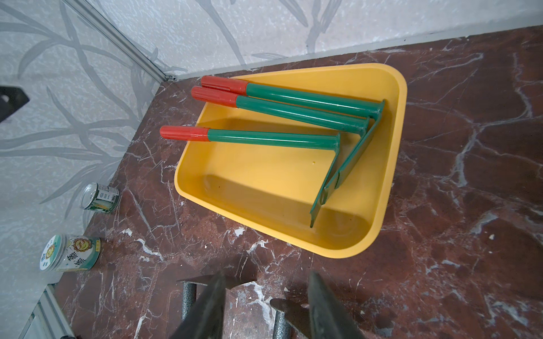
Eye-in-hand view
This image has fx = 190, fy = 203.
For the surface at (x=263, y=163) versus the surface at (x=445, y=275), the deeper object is the surface at (x=263, y=163).
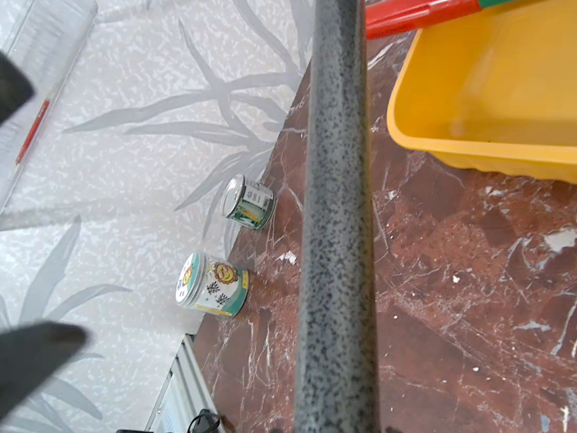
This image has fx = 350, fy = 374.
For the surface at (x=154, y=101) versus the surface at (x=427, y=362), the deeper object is the surface at (x=154, y=101).
